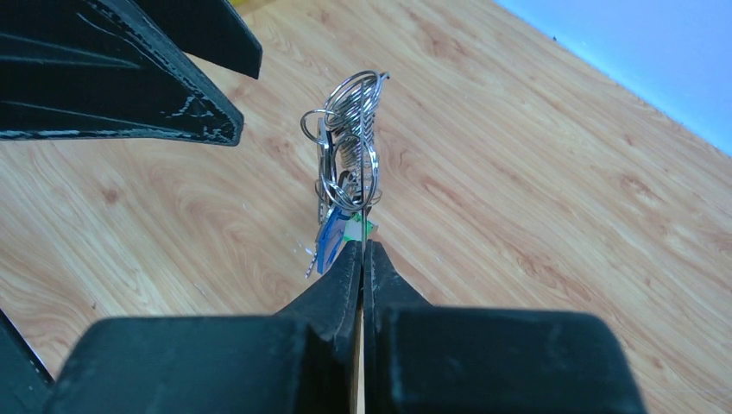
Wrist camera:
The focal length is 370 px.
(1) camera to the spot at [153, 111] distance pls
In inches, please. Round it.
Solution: Approximately 5 inches.
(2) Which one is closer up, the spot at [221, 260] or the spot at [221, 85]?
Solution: The spot at [221, 260].
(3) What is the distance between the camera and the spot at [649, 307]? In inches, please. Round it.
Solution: Approximately 15 inches.
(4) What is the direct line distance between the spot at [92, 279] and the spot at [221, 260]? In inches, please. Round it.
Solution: Approximately 4 inches.
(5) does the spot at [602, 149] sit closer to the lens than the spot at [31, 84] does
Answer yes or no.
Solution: No.
